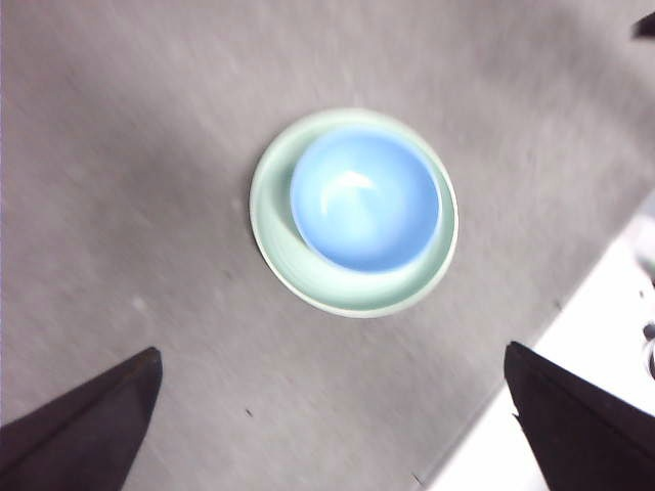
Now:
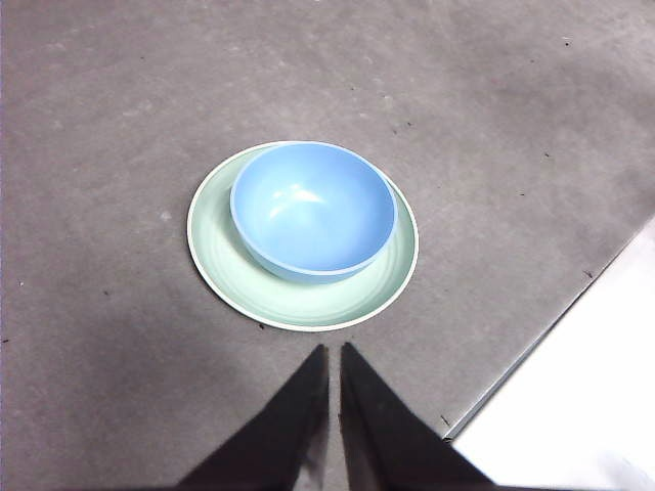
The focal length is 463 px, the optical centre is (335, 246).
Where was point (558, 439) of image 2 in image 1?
[511, 477]
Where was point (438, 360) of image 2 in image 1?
[410, 419]
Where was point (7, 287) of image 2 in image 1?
[8, 407]
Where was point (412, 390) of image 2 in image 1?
[387, 451]
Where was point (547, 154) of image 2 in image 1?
[529, 159]
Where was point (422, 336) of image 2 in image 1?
[396, 396]
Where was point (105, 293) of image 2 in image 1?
hidden
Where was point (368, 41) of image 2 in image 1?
[333, 17]
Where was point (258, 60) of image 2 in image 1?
[207, 71]
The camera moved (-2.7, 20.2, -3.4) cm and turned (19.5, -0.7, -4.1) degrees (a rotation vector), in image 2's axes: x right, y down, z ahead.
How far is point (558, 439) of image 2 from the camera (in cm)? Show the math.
Match in image 1: (511, 477)
Lens distortion: small
With the camera's turn undone = (511, 477) rotated by (-19.5, 0.7, 4.1) degrees = (542, 746)
Parallax in y = 746 − 439 = 307 px
Pixels from centre = 746 − 246 = 500 px
Depth = (focal length × move down − pixels from centre × move ahead) / parallax = (463 × 20.2 − 500 × (-3.4)) / 307 = (9352.6 − (-1700)) / 307 = 11052.6 / 307 = 36.0 cm
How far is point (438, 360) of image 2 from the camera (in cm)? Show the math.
Match in image 1: (410, 419)
Lens distortion: small
With the camera's turn undone = (410, 419) rotated by (-19.5, 0.7, 4.1) degrees = (411, 642)
Parallax in y = 642 − 360 = 282 px
Pixels from centre = 642 − 246 = 396 px
Depth = (focal length × move down − pixels from centre × move ahead) / parallax = (463 × 20.2 − 396 × (-3.4)) / 282 = (9352.6 − (-1346.4)) / 282 = 10699 / 282 = 37.9 cm
